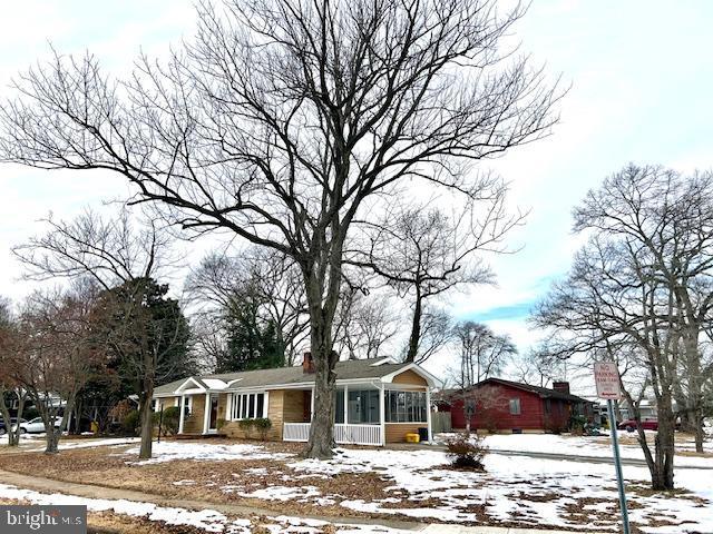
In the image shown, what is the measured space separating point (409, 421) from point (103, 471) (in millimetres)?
14235

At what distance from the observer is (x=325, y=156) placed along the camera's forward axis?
18016mm

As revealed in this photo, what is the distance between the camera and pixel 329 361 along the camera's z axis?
17469 mm

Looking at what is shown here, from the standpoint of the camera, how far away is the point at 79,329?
2123cm

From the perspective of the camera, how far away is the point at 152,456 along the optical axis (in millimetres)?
18438

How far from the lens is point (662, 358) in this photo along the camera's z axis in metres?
11.7

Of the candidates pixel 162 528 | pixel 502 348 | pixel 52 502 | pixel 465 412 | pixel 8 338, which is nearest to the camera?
pixel 162 528

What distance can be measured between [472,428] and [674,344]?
94.7 ft

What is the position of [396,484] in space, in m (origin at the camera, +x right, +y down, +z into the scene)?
(0.90, 4.96, 12.02)

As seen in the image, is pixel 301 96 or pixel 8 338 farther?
pixel 8 338

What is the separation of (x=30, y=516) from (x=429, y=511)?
6140 millimetres

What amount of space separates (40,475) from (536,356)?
15173mm

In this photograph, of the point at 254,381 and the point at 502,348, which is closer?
the point at 254,381

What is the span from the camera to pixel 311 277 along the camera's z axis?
1736 centimetres

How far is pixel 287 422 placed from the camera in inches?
1051

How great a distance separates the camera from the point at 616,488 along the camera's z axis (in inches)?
449

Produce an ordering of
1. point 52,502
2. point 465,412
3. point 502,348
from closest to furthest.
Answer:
point 52,502
point 465,412
point 502,348

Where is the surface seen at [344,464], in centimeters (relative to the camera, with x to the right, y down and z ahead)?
(-34, 575, 1536)

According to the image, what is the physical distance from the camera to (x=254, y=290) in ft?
113

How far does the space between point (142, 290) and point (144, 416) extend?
4.54 metres

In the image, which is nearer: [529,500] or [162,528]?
[162,528]

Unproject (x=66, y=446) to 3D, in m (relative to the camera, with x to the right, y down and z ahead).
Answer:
(-13.55, 8.40, 24.66)

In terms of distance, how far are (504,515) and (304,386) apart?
17781 millimetres
